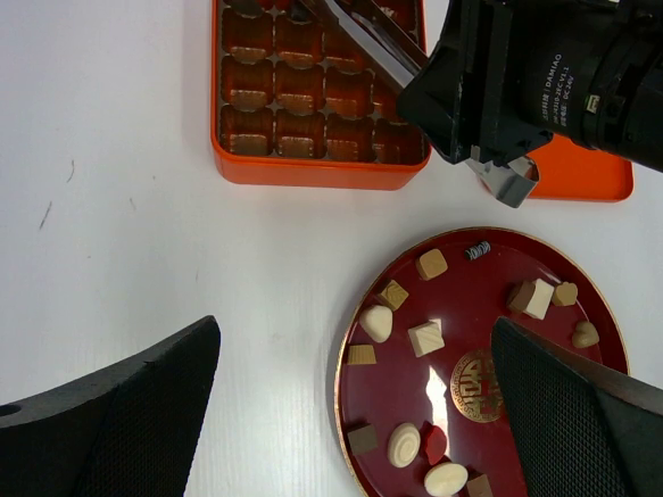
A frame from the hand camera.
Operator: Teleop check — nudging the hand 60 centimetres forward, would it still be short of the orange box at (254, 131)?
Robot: No
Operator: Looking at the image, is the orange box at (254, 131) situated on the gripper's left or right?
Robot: left
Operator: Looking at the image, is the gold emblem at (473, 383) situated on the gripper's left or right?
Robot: right
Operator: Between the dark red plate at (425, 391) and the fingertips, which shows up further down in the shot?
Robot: The dark red plate at (425, 391)
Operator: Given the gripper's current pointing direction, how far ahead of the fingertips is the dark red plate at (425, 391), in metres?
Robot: 0.100
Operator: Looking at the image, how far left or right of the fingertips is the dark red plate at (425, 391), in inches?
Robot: right: 2.4
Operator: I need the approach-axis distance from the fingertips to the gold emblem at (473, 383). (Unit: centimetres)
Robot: 11.0
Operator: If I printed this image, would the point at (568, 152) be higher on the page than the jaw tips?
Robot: Yes
